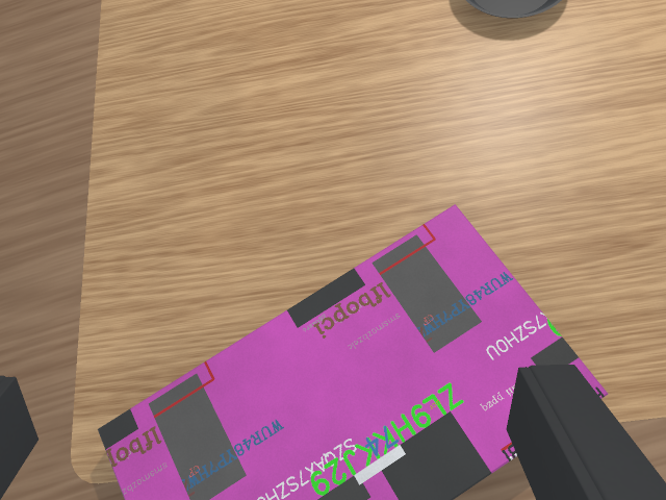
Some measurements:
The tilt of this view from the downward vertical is 21°.
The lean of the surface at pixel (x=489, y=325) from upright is 90°.
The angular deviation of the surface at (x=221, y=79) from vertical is 90°.
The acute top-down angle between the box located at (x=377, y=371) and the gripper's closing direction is 30°.
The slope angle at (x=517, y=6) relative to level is 0°.
